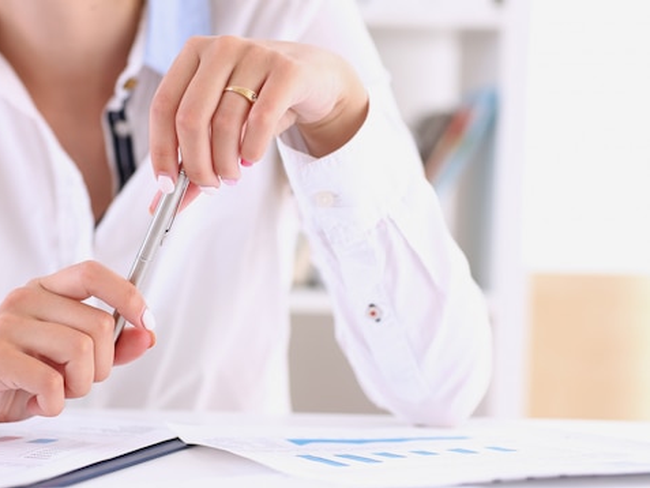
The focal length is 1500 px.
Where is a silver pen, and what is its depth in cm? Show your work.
Location: (154, 239)
Opposite edges: (115, 340), (184, 172)
Size in the image = sqrt((184 - 115)^2 + (340 - 172)^2) = 182 px
True size: about 11.5 cm
Distance = focal length * true size / size in the image = 1500 * 11.5 / 182 = 94.8 cm
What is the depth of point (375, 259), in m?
1.15
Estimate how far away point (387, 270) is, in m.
1.15
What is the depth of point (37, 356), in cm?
92.7
